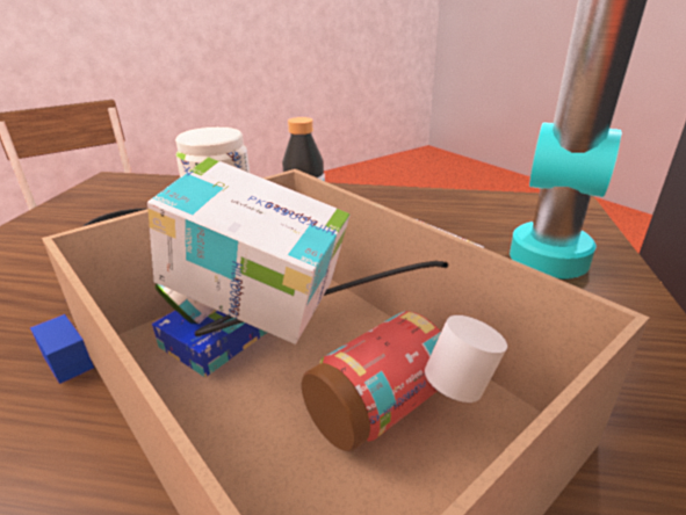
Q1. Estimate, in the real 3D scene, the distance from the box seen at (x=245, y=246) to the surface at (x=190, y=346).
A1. approximately 15.0 cm

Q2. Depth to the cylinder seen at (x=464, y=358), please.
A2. approximately 29.7 cm

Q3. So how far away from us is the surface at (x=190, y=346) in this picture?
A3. approximately 39.9 cm

